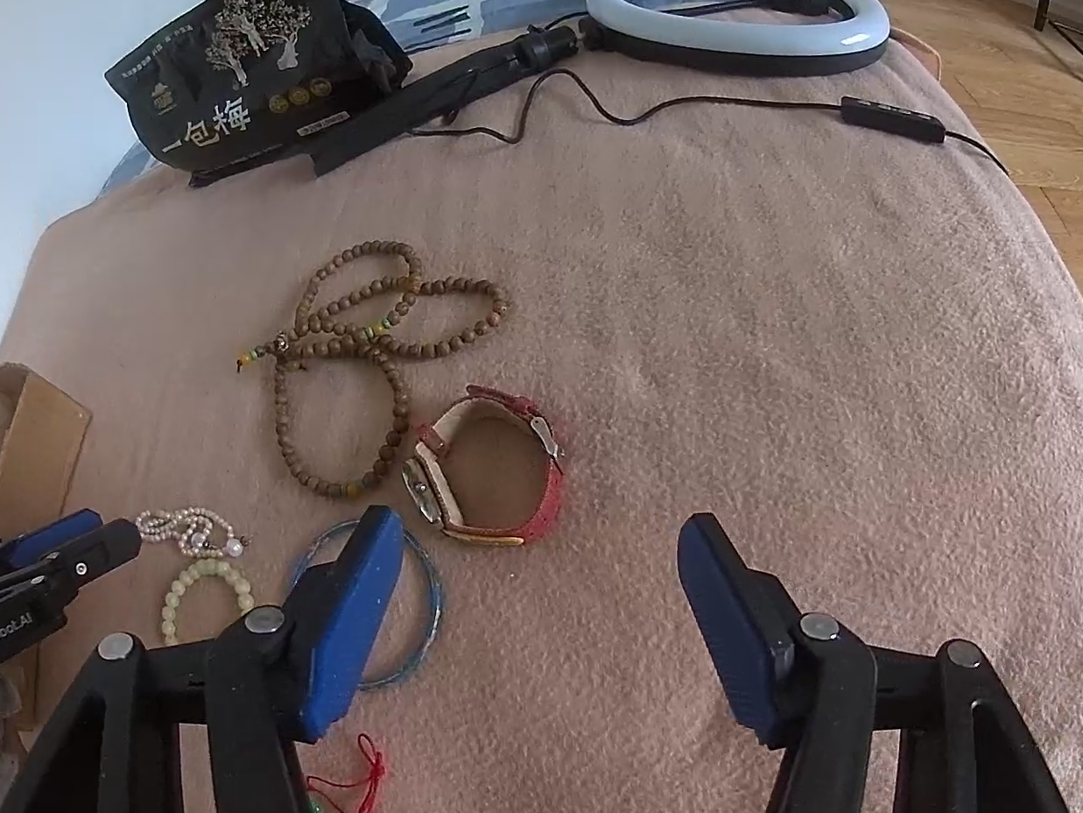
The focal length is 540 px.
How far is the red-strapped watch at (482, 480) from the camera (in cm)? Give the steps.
Physical size ≈ 5.7 cm
Endpoints: (467, 541), (505, 393)
Size in pixels = √((505 - 467)² + (541 - 393)²) = 153 px
Distance = focal length · physical size / size in pixels = 540 · 5.7 / 153 = 20.1 cm
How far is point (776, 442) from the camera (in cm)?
18.5
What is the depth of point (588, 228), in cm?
26.0
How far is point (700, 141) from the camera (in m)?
0.276
